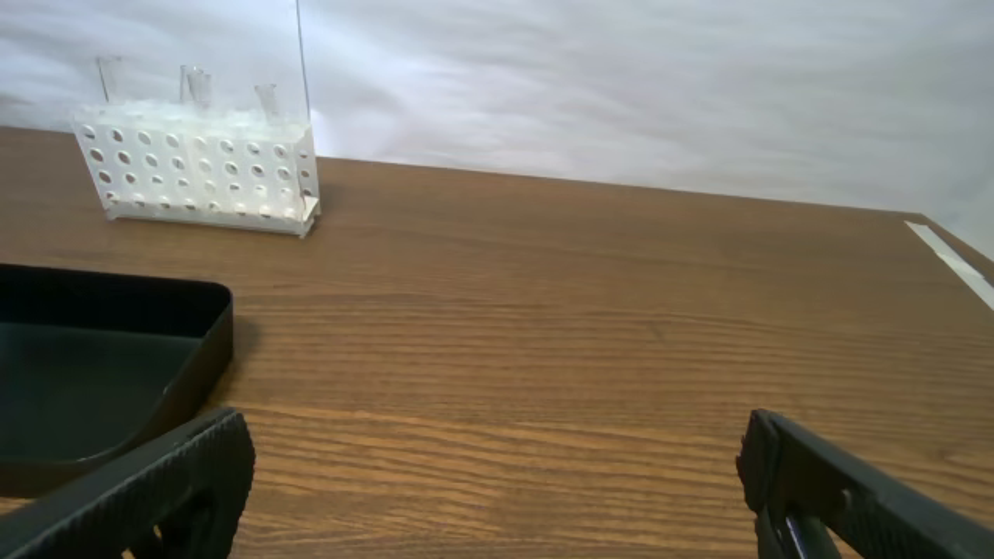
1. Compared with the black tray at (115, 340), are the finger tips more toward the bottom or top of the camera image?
The finger tips are closer to the bottom edge than the black tray at (115, 340).
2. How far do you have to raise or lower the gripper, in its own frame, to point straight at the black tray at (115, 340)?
The TCP, moving up or down in the gripper frame to center on the black tray at (115, 340), needs to go 116 mm down.
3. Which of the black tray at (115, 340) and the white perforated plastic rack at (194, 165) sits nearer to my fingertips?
It would be the black tray.
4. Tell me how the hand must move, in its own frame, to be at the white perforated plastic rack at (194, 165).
Move the gripper 258 mm to the left, 40 mm down and 343 mm forward.
